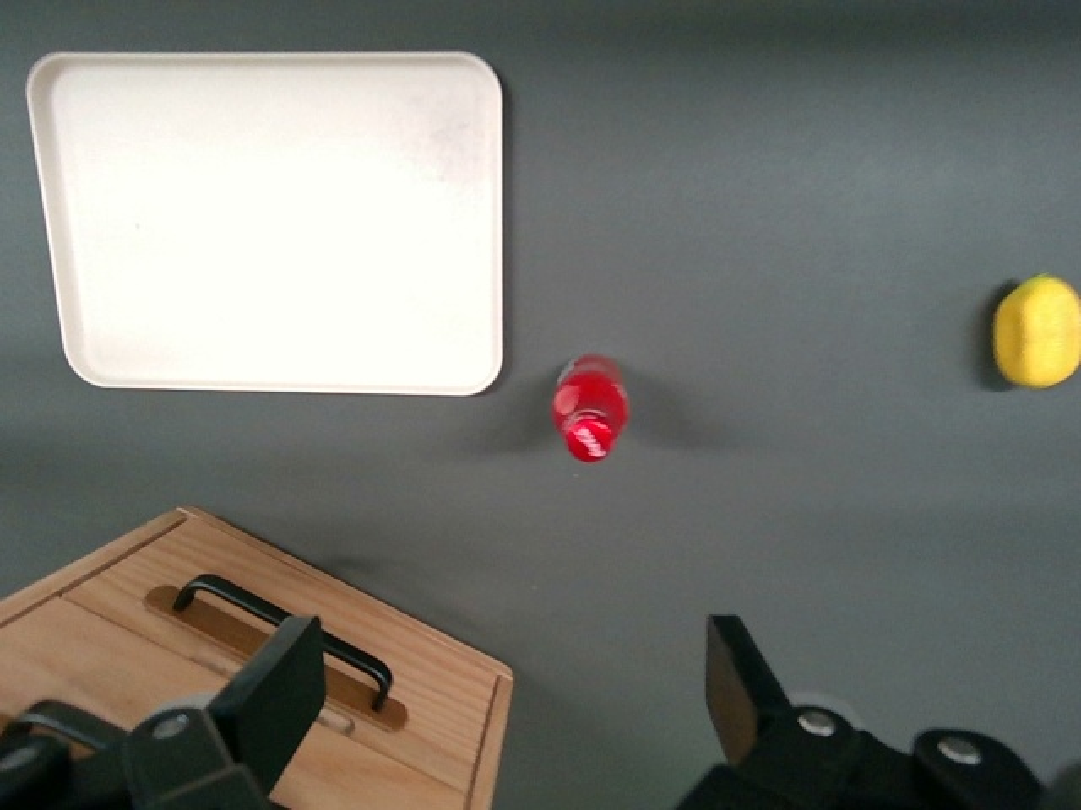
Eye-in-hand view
**How wide is the tray near (272, 220), so I know how far to open the claw?**
26.5 cm

**Estimate the distance that separates the bottle near (592, 409) and the tray near (272, 220).**
32.3 cm

**What is the longest dimension of the tray near (272, 220)?**
37.4 cm

**Can you tell how far the bottle near (592, 409) is from the camera?**
38.9 cm

